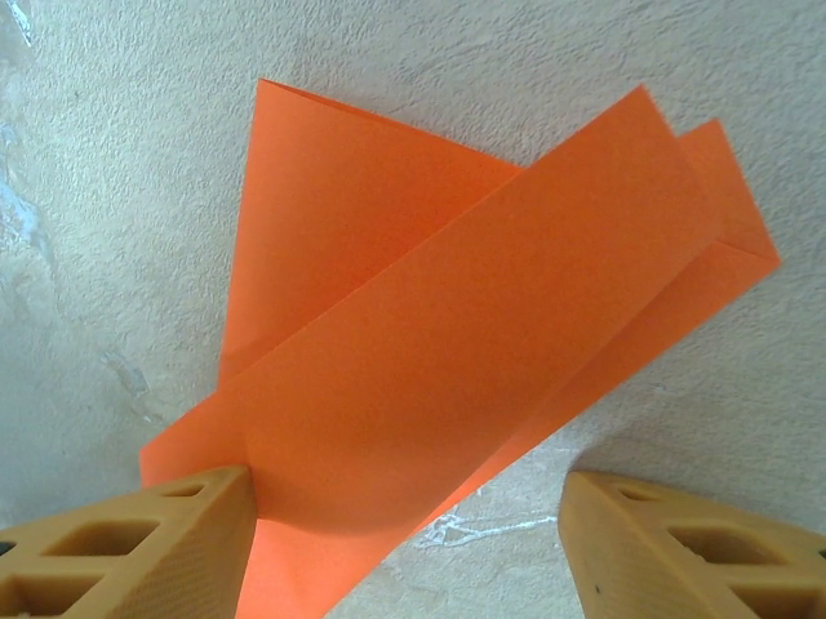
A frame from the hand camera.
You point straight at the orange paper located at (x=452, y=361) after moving 0.6 centimeters to the right and 3.2 centimeters up.
